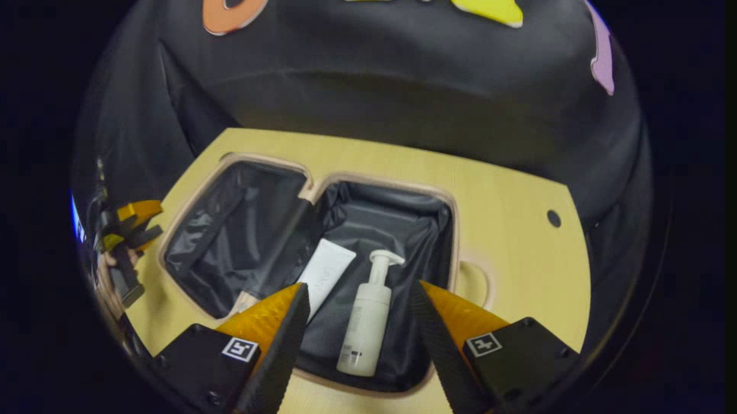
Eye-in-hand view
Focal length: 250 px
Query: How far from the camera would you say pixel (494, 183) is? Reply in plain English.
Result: Along the camera's viewing axis, pixel (494, 183) is 48.8 cm out.
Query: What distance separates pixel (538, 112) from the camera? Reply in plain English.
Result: Pixel (538, 112) lies at roughly 44.6 cm from the camera.
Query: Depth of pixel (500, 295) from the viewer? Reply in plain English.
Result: In this image, the depth of pixel (500, 295) is roughly 32.9 cm.
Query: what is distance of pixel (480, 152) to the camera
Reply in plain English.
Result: From the lens, pixel (480, 152) is about 58.5 cm away.
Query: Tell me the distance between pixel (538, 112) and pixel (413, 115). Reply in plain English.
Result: The segment joining pixel (538, 112) and pixel (413, 115) has a length of 30.7 cm.
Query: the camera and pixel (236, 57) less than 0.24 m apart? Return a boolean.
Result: false
